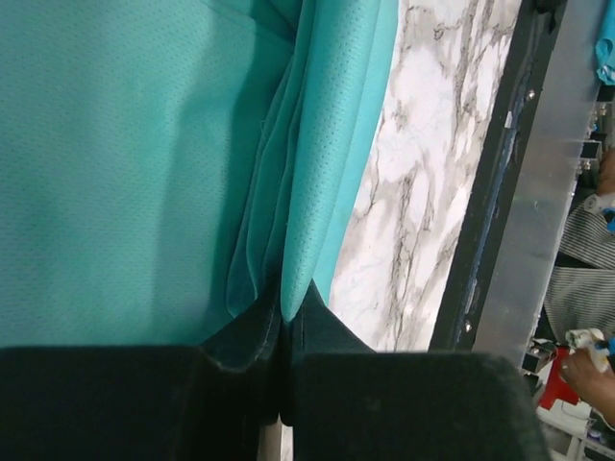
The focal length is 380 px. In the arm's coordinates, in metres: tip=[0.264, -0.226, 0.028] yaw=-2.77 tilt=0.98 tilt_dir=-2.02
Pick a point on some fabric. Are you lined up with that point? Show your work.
Fabric: pixel (186, 138)
Where the gripper would land, going straight down: (270, 273)
Gap right in the image ≈ -0.035 m
Gap up in the image ≈ 0.056 m
Image right, in the arm's axes = (cos(yaw), sin(yaw)) = (cos(-2.77), sin(-2.77)) = (-0.932, -0.363)
Image up, in the arm's axes = (-sin(yaw), cos(yaw)) = (0.363, -0.932)
Move = gap right × image right + gap up × image up = -0.035 × (-0.932, -0.363) + 0.056 × (0.363, -0.932) = (0.053, -0.039) m
Goal = tip + move = (0.264, -0.226) + (0.053, -0.039) = (0.317, -0.265) m
Distance to move = √(0.053² + (-0.039)²) = 0.066 m
Lined up (within 0.02 m)? 0.066 ≥ 0.02, so no
